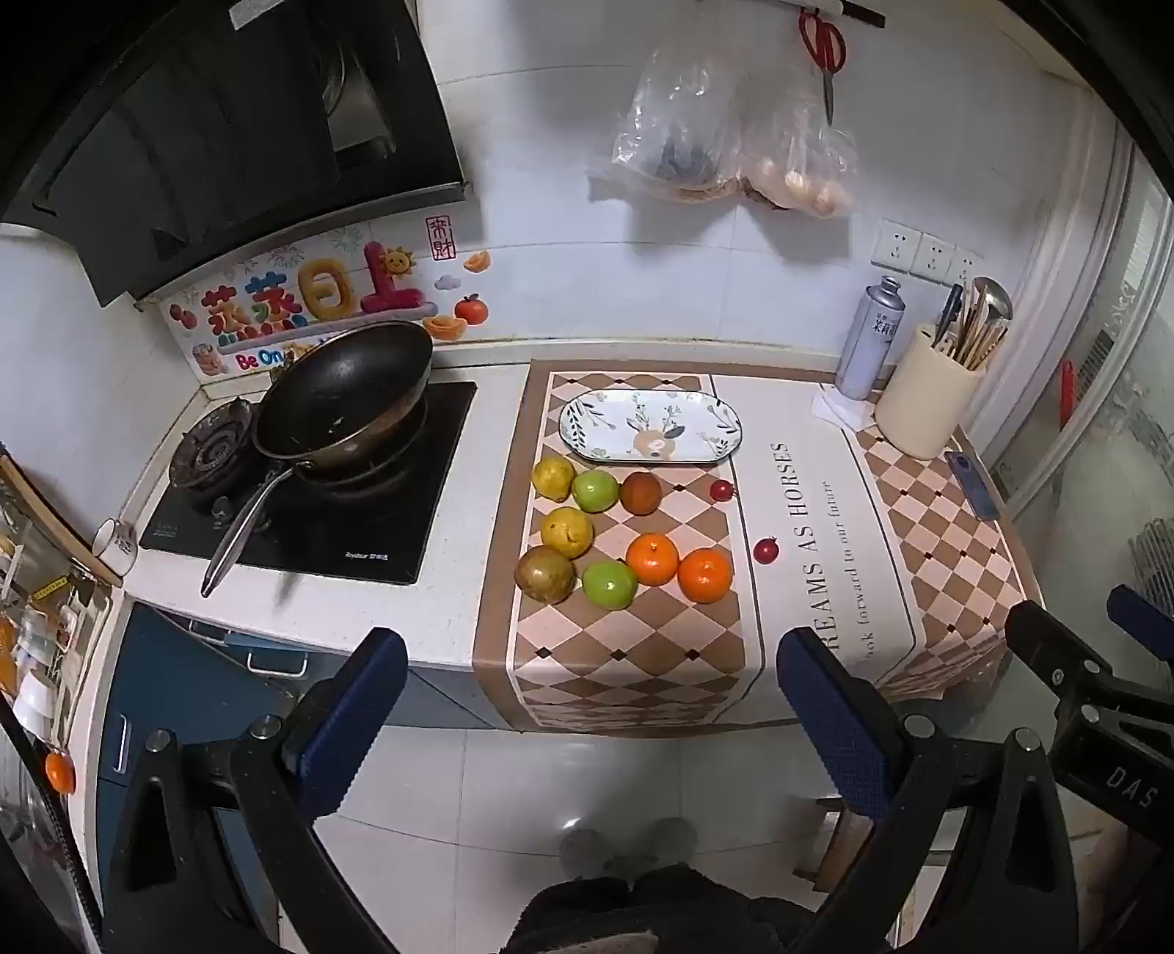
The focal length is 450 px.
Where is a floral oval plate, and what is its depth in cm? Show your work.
Position in the image: (621, 425)
Edges: (560, 424), (741, 428)
Span in pixels = √((741 − 560)² + (428 − 424)²) = 181 px
True span ≈ 28.4 cm
Depth = focal length × true span / span in pixels = 450 × 28.4 / 181 = 70.6 cm
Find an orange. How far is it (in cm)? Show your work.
Position in the image: (654, 558)
Edges: (638, 536), (668, 580)
Span in pixels = √((668 − 638)² + (580 − 536)²) = 53 px
True span ≈ 6.3 cm
Depth = focal length × true span / span in pixels = 450 × 6.3 / 53 = 53.5 cm
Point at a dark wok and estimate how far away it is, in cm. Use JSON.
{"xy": [340, 405], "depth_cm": 67.8}
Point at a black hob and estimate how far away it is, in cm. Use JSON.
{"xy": [373, 534], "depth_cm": 59.0}
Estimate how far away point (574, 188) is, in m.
0.571
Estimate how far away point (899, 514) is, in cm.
58.8
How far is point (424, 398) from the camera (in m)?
0.679
